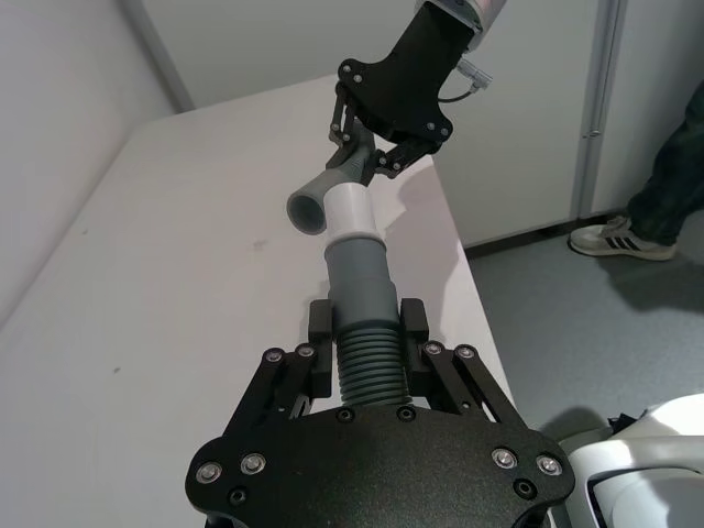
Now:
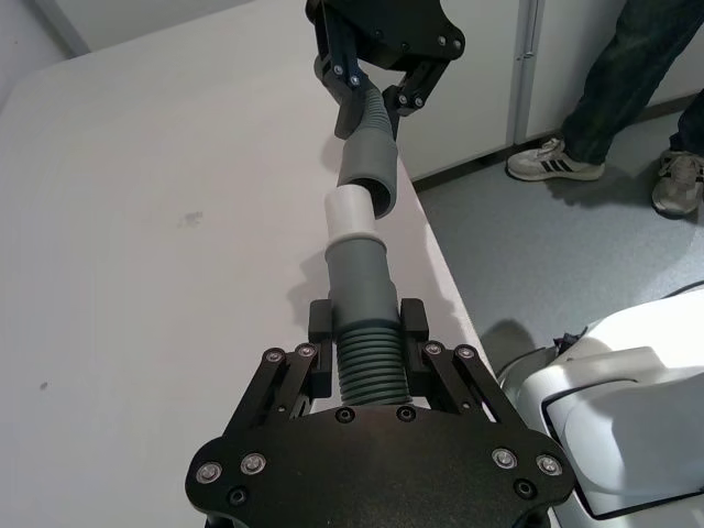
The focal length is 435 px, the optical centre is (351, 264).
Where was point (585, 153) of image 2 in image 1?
[653, 233]
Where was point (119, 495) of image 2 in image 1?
[164, 468]
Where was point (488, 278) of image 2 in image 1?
[542, 350]
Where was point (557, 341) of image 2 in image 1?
[611, 421]
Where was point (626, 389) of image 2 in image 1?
[685, 478]
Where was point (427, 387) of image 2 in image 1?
on the gripper
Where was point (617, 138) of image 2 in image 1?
[689, 221]
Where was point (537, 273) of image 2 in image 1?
[595, 350]
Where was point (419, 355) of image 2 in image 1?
on the gripper
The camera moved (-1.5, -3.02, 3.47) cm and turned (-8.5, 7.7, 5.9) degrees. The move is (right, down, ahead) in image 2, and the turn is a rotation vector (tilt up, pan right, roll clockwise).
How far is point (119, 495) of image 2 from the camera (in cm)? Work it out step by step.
In image 1: (164, 468)
Lens distortion: small
With the camera's turn undone = (164, 468) rotated by (8.5, -7.7, -5.9) degrees = (124, 425)
Parallax in y = 425 - 495 = -70 px
Pixels from centre = 425 - 264 = 161 px
Depth = (focal length · move down - pixels from centre · move ahead) / parallax = (435 · (-3.02) - 161 · 3.47) / (-70) = (-1313.7 - 558.67) / (-70) = -1872.37 / (-70) = 26.7 cm
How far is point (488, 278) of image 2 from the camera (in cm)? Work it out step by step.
In image 1: (542, 350)
Lens distortion: small
With the camera's turn undone = (542, 350) rotated by (8.5, -7.7, -5.9) degrees = (478, 266)
Parallax in y = 266 - 278 = -12 px
Pixels from centre = 266 - 264 = 2 px
Depth = (focal length · move down - pixels from centre · move ahead) / parallax = (435 · (-3.02) - 2 · 3.47) / (-12) = (-1313.7 - 6.94) / (-12) = -1320.64 / (-12) = 110.1 cm
